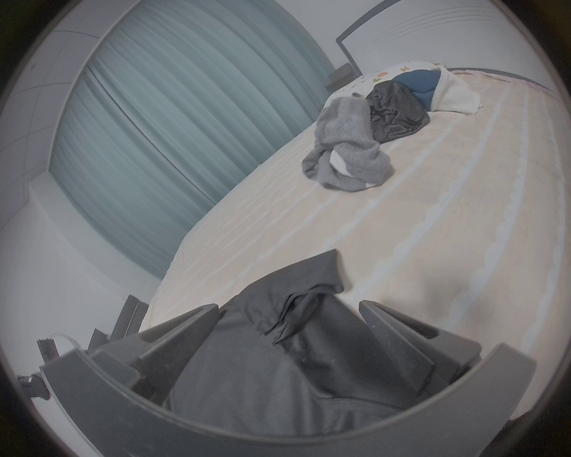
(1) How much further away from here is the spot at pixel column 363, row 110 than the spot at pixel column 412, row 296? No need to be exact. Reply in plain English.
Solution: My estimate is 0.14 meters.
(2) How much further away from here is the spot at pixel column 311, row 205 than the spot at pixel column 310, row 303? No need to be exact. Reply in plain English.
Solution: My estimate is 0.14 meters.
(3) How much further away from here is the spot at pixel column 275, row 138 than the spot at pixel column 312, row 314? No need to be exact. Reply in plain English.
Solution: My estimate is 1.08 meters.
(4) Where along the depth axis is the spot at pixel column 283, row 352, counting from the camera? No need to be exact. Reply in plain English.
Solution: Roughly 0.13 meters from the viewpoint.
(5) Q: distance between the spot at pixel column 412, row 296 and the spot at pixel column 363, row 110? No need to be exact. Reply in plain English.
Solution: approx 0.34 meters
(6) What's the length of the vector from the spot at pixel column 283, row 352 to the spot at pixel column 312, row 314? No need to be exact. Reply in plain English.
Solution: Somewhere around 0.05 meters.
